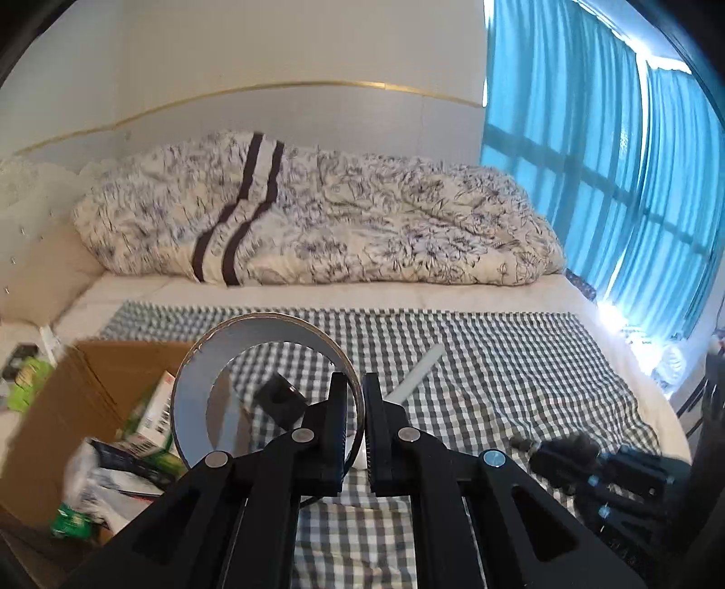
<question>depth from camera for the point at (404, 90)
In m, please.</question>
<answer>0.972 metres</answer>
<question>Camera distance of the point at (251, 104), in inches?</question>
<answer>38.7 inches</answer>
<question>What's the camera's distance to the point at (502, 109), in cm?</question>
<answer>102.8 centimetres</answer>
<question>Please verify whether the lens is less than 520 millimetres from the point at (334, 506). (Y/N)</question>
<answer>Y</answer>
